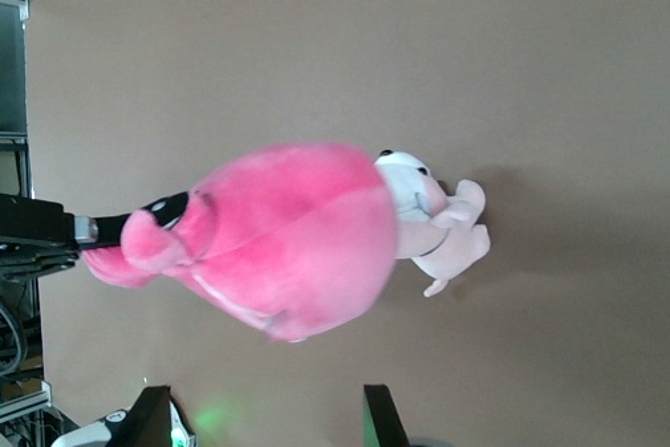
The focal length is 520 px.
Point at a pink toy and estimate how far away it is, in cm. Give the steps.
Location: (283, 238)
Opposite edges: (211, 174), (293, 339)
Span in the image = √((293 − 211)² + (339 − 174)²) = 184 px
Physical span ≈ 8.8 cm
Distance = focal length × physical span / span in the image = 520 × 8.8 / 184 = 24.9 cm
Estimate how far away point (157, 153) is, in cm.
106.8
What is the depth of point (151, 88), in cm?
105.7
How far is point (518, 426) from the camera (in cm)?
61.5
